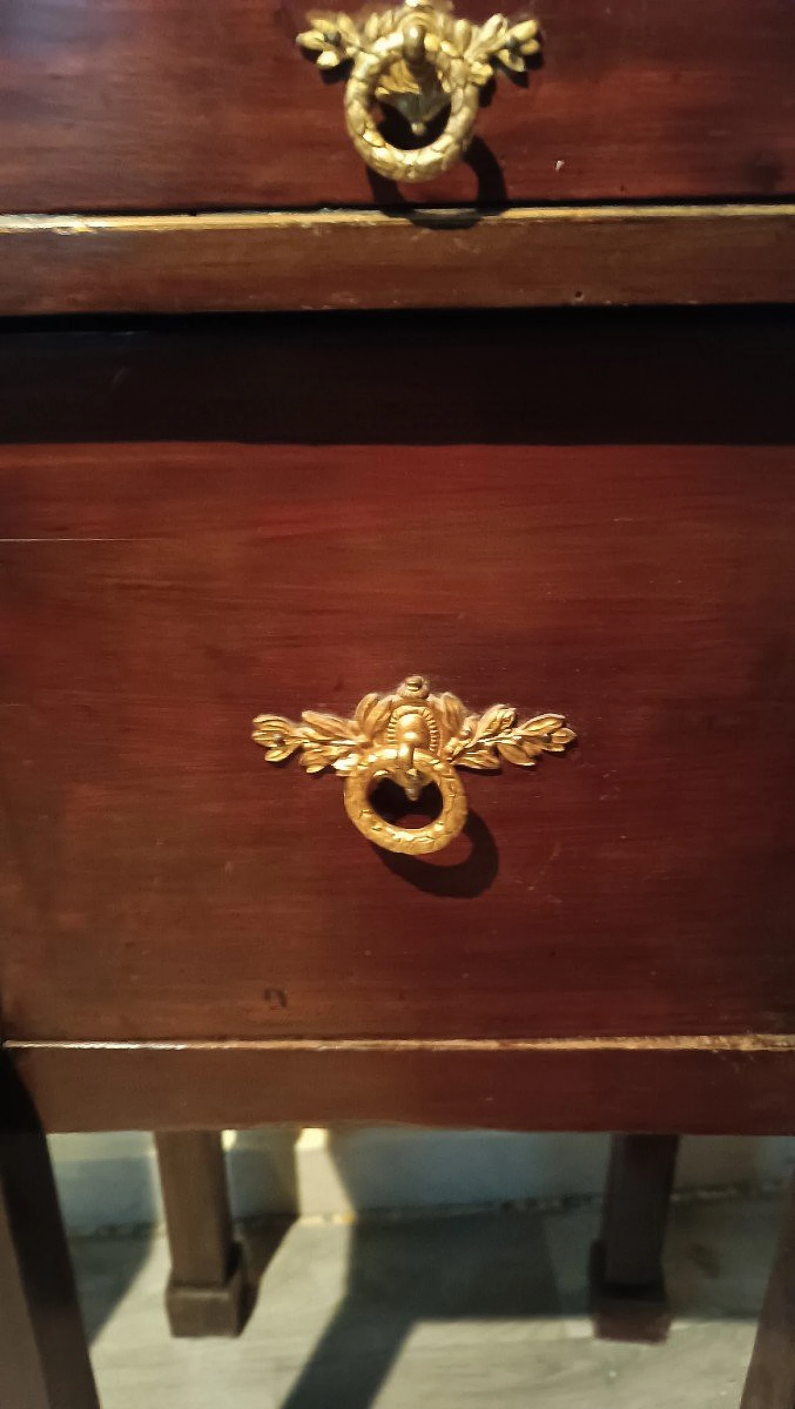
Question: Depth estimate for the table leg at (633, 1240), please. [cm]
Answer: Approx. 95.6 cm.

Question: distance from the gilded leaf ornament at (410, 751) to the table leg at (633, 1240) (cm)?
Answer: Approx. 49.6 cm.

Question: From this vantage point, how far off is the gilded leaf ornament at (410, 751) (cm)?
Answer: Approx. 59.4 cm.

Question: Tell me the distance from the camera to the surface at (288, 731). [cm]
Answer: Approx. 60.0 cm.

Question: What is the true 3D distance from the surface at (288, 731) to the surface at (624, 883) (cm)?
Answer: Approx. 14.7 cm.

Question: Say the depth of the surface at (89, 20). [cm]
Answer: Approx. 52.7 cm.

